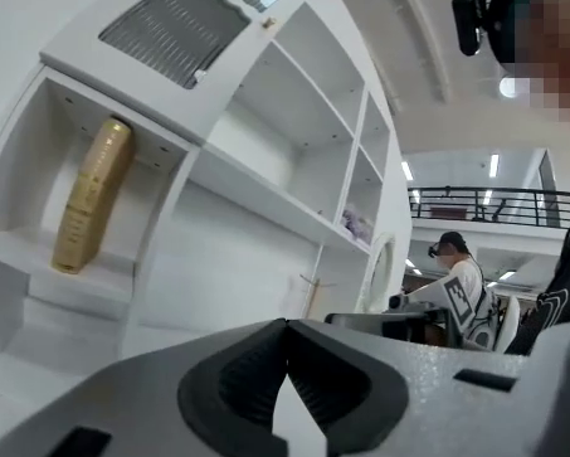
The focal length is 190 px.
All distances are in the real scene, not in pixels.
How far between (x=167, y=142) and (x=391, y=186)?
1731 millimetres

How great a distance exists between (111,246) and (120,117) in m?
0.313

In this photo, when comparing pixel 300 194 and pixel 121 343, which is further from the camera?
pixel 300 194

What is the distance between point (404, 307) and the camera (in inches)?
8.44

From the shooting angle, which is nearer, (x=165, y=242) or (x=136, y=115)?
(x=136, y=115)

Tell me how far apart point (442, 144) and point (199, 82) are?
19.803 feet

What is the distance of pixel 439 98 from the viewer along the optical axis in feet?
11.237

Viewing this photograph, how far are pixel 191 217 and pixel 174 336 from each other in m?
0.359

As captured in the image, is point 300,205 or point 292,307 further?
point 292,307

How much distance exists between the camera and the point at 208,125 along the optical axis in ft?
0.858

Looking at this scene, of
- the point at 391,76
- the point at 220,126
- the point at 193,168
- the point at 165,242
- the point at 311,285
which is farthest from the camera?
the point at 391,76

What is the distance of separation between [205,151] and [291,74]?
33.6cm

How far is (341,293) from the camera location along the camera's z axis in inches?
28.96

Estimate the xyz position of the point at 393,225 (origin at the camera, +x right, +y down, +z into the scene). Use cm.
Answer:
(99.5, -2.4, 161.4)

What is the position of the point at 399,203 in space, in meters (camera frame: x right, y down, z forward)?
(1.143, -0.253, 1.729)

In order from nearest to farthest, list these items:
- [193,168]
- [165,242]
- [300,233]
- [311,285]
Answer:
[193,168] → [165,242] → [300,233] → [311,285]

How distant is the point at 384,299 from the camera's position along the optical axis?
1.583m

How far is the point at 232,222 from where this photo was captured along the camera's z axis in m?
0.584

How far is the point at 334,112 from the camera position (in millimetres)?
504

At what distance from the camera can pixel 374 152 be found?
0.831 m

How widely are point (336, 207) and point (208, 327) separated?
552 mm

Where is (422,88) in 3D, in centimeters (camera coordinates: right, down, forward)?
(338.2, -344.3, 345.6)

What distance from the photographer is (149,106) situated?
0.658ft
